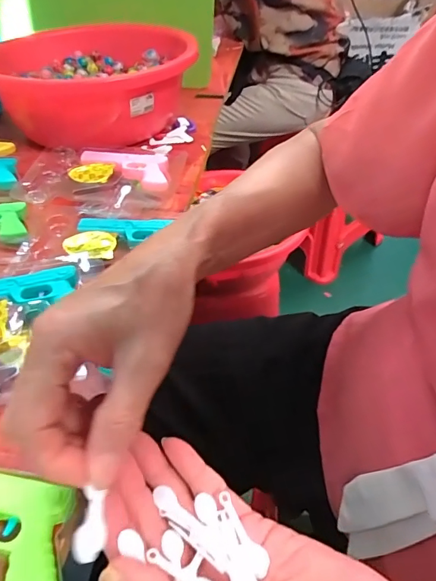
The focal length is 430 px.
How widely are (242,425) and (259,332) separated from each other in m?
0.10

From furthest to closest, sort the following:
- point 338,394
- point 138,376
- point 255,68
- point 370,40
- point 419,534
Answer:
point 370,40 → point 255,68 → point 338,394 → point 419,534 → point 138,376

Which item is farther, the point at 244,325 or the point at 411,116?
the point at 244,325

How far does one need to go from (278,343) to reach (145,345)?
30.6 cm

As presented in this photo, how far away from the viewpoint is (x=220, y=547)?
0.721 ft

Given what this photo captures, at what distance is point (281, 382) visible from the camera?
0.49 m

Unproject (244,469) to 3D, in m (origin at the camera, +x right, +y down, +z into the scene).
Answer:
(0.026, 0.185, 0.468)

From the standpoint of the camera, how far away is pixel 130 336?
0.21 m

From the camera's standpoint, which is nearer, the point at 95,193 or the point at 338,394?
the point at 338,394

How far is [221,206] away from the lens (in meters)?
0.28

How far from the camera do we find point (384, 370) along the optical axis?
0.35 metres

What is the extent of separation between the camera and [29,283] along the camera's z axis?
1.112ft

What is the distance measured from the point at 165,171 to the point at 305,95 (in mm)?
689

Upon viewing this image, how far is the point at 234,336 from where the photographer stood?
0.51 m

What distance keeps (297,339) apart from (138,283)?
0.32 m

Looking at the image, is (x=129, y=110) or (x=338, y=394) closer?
(x=338, y=394)

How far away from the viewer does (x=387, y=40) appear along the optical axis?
1.36 meters

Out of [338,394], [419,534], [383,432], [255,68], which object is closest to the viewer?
[419,534]

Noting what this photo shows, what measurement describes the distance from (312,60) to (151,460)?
1.01 m

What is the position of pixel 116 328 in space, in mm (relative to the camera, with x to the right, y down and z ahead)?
(-50, 19, 209)

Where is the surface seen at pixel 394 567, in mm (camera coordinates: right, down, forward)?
(110, 173, 297)

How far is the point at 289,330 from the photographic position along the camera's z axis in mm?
513

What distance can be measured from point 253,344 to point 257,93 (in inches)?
30.52
